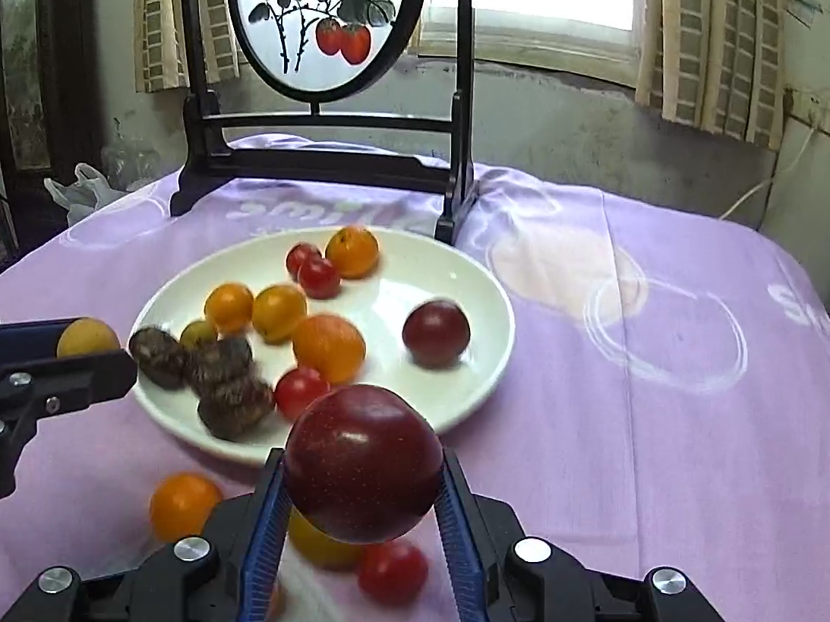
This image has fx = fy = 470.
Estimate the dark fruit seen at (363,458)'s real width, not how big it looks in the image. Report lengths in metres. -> 0.037 m
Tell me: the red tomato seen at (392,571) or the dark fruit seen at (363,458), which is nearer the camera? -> The dark fruit
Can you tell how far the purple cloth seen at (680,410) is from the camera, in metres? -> 0.253 m
